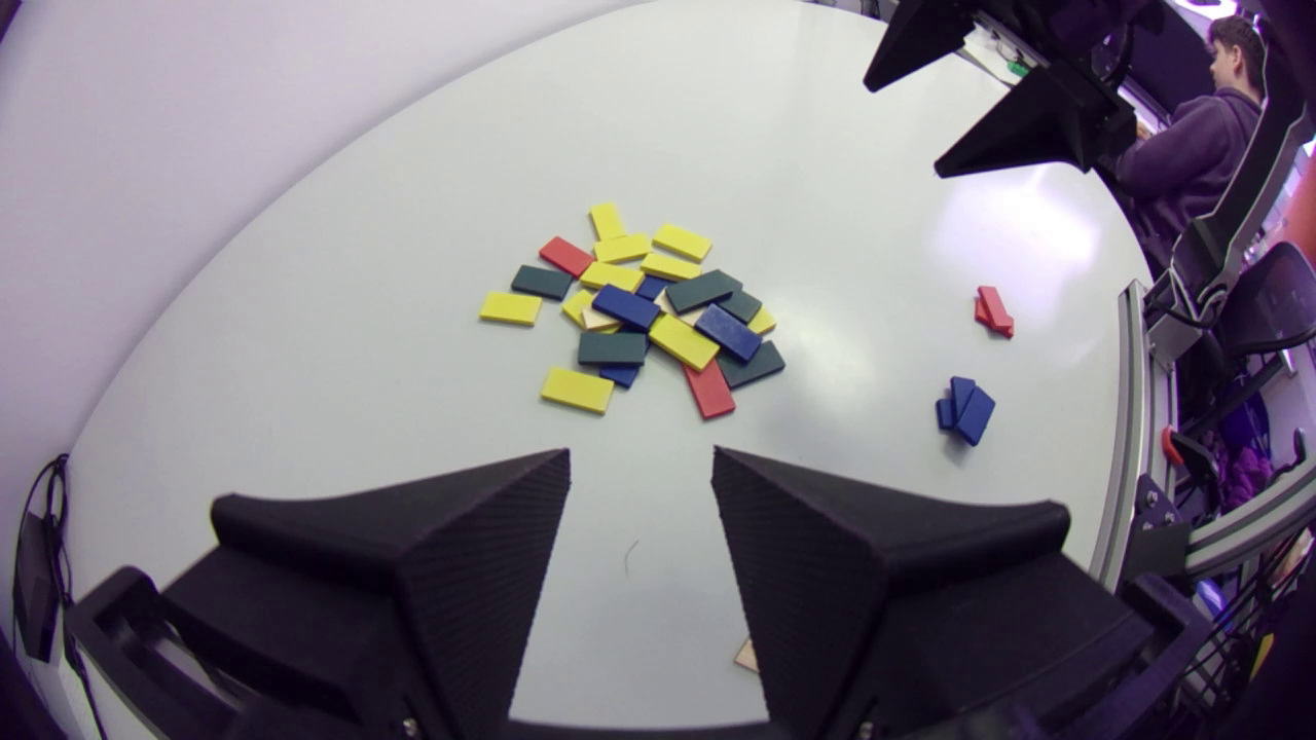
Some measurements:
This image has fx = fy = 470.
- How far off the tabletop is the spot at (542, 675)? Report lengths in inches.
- Its height is 0.0 inches.
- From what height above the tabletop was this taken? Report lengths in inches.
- It's 10.5 inches up.
